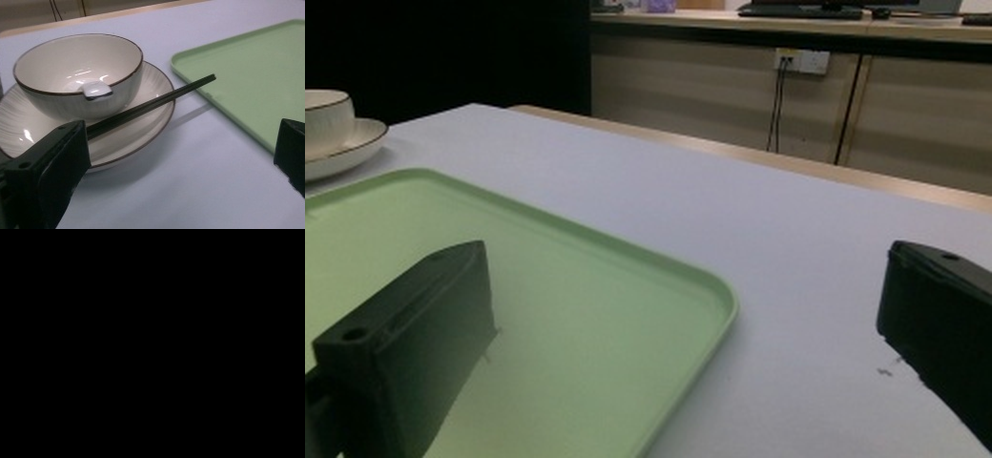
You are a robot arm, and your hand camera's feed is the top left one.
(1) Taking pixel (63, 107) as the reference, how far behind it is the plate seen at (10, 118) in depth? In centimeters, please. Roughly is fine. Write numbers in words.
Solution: Five centimetres.
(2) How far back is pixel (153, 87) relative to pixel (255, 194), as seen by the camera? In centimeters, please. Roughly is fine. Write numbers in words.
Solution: Eight centimetres.
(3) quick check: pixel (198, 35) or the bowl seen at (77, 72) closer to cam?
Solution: The bowl seen at (77, 72).
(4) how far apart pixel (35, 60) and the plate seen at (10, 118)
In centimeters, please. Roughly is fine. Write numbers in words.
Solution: Six centimetres.
